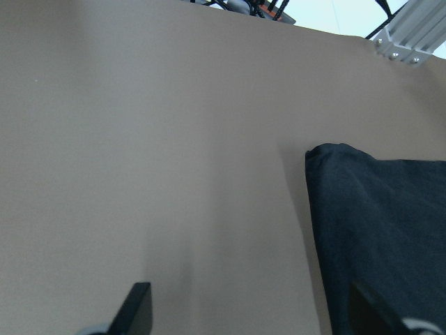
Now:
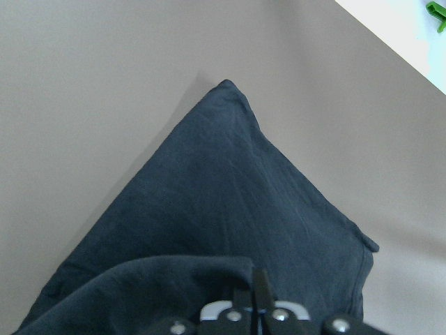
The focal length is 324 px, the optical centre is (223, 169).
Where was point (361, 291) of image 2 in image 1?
out of view
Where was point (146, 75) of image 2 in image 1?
out of view
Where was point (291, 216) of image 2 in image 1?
out of view
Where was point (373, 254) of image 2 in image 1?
out of view
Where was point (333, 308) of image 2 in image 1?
out of view
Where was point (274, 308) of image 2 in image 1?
on the gripper
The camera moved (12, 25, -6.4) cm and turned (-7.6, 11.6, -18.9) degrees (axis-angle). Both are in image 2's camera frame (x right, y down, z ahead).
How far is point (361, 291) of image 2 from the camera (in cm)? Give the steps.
Match in image 1: out of view, so can't triangulate
Depth: about 41.5 cm
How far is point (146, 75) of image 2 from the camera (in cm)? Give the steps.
Match in image 1: out of view, so can't triangulate
Depth: about 32.9 cm
